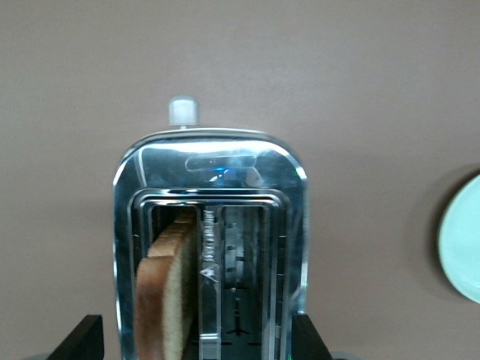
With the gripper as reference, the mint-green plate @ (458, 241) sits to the right.
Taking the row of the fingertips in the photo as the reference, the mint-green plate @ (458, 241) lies above it.
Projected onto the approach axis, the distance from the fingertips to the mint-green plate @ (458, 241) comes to 26 centimetres.
